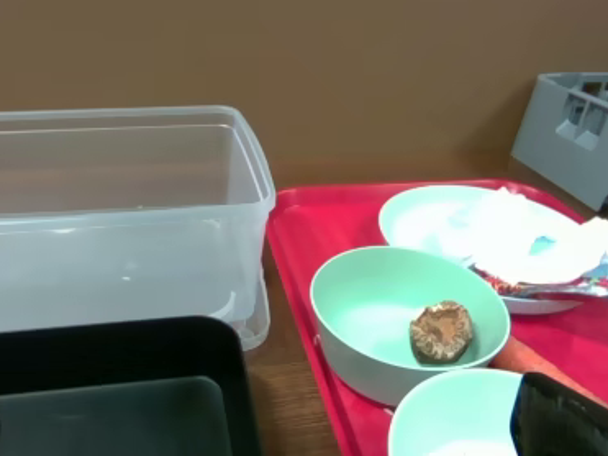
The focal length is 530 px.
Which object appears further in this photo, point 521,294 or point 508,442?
point 521,294

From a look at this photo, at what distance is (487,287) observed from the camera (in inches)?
13.84

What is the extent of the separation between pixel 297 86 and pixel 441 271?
30.9 cm

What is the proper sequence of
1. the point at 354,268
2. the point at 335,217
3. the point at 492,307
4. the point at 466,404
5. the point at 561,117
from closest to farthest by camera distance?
the point at 466,404
the point at 492,307
the point at 354,268
the point at 335,217
the point at 561,117

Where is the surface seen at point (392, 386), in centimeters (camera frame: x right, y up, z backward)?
(4.9, -8.8, -30.3)

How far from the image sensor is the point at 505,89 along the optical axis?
66.7 cm

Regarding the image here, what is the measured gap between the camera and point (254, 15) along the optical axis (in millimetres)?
547

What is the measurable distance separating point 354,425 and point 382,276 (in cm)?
11.4

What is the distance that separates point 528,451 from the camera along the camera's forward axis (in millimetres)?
94

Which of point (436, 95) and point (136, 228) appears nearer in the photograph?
point (136, 228)

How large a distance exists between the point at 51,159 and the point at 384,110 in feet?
1.248

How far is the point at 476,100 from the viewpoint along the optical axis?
0.665 metres

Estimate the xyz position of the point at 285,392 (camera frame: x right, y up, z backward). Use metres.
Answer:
(-0.012, -0.100, -0.328)

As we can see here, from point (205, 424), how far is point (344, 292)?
13.2 cm

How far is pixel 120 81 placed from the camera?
54.8 cm

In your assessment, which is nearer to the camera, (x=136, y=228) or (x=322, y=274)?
(x=136, y=228)

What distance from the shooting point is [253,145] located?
388 mm

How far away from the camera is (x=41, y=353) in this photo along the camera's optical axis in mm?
295

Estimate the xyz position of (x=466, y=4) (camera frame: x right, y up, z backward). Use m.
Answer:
(0.179, 0.249, -0.598)

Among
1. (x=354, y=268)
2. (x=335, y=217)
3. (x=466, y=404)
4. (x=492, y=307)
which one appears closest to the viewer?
(x=466, y=404)

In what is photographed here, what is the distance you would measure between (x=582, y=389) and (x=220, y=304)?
22.6 cm

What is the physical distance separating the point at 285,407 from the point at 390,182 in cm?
34.1

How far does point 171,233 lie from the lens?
0.303 m
